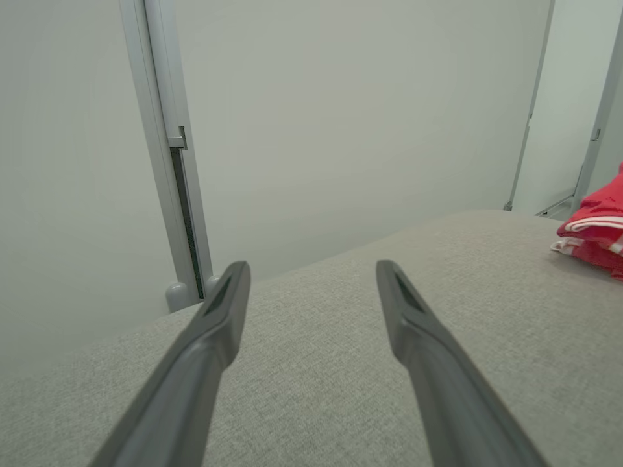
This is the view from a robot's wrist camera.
### Quick one: the table at (489, 272) nearer the lens than pixel (93, 191)? True or false?
true

### Which is nearer to us in this shot, pixel (9, 133) or pixel (364, 373)?
pixel (364, 373)

### What's the z-distance of pixel (543, 305) from the camera?
around 27.5 cm

### Guess how far pixel (322, 237) is from the lens.
around 72.1 cm

### farther from camera: pixel (172, 379) or pixel (142, 107)?
pixel (142, 107)

### If you stretched a string from the table at (489, 272) straight to pixel (543, 305), how long would it be?
around 6.8 cm

### Estimate, in the real 3D scene, the distance from pixel (9, 133) to pixel (322, 237).
around 53.6 cm

